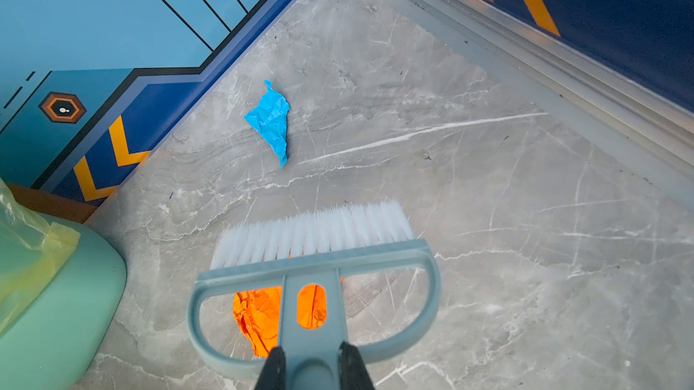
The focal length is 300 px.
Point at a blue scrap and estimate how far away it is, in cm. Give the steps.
Position in the image: (270, 120)
Endpoints: (259, 134), (288, 113)
Apparent size = sqrt((288 - 259)^2 + (134 - 113)^2) = 36 px
True size: about 4.3 cm
Distance from the camera = focal length * true size / apparent size = 300 * 4.3 / 36 = 35.8 cm
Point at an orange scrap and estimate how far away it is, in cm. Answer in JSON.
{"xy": [259, 316], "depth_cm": 28.8}
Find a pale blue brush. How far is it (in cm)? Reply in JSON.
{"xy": [313, 233], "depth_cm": 13.7}
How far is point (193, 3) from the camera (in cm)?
39.7
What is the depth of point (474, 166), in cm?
26.3
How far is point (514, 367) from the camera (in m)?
0.21
